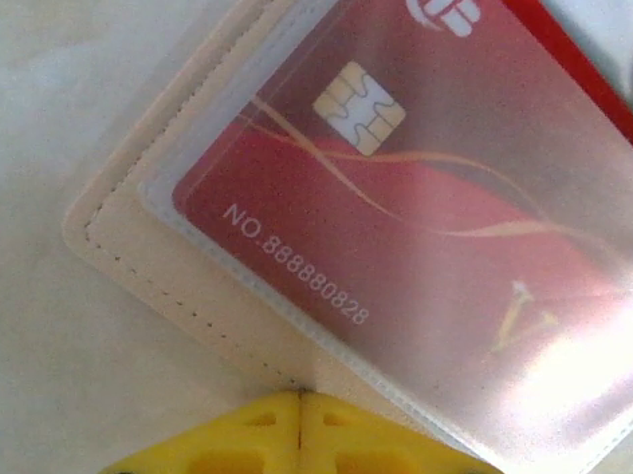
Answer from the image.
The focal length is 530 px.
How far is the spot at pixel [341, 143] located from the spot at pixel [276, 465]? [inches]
Around 1.8 in, point to point.
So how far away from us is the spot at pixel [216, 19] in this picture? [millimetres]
It's 76 mm away.
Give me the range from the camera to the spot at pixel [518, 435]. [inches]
The camera is 4.0 in from the spot at pixel [518, 435].
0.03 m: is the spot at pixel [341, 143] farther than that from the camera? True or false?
true
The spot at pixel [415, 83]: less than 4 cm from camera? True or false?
false
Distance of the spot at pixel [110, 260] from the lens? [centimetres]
8.1 cm or so.
